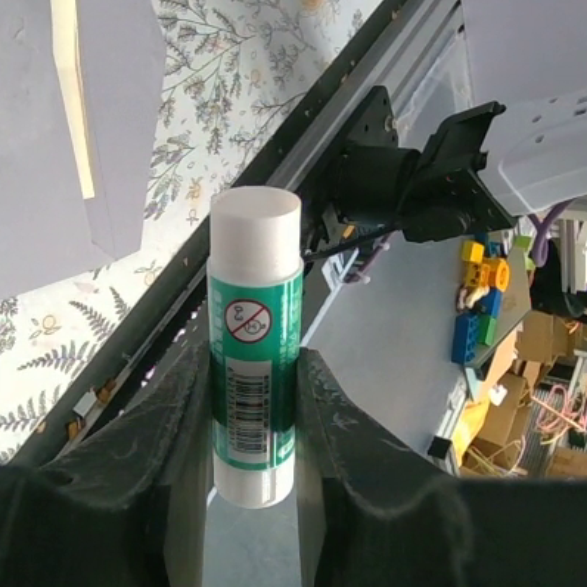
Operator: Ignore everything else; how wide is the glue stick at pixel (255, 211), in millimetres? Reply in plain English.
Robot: I'd say 18 mm.
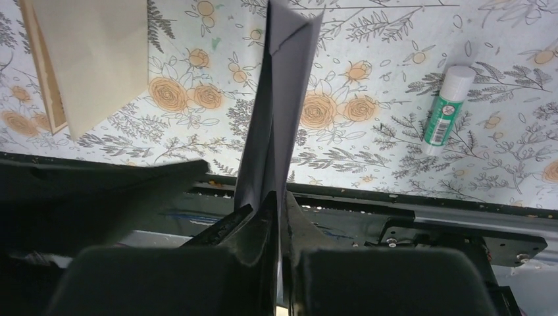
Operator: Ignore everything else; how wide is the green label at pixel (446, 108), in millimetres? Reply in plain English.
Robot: I'd say 19 mm.
